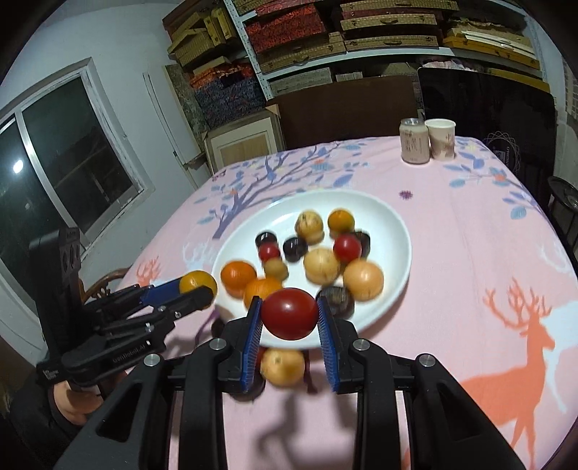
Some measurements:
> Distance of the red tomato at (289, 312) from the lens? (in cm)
10.5cm
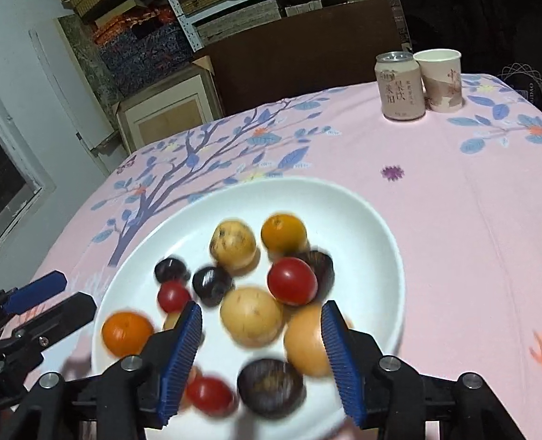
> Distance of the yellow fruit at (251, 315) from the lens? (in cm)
17.9cm
